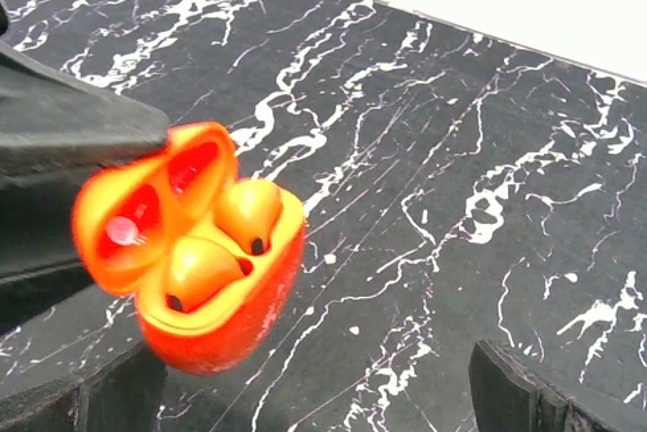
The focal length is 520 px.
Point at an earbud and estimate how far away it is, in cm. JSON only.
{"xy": [248, 211], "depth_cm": 11.4}
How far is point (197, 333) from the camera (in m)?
0.101
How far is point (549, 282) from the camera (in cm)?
28.9
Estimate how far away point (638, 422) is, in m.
0.084
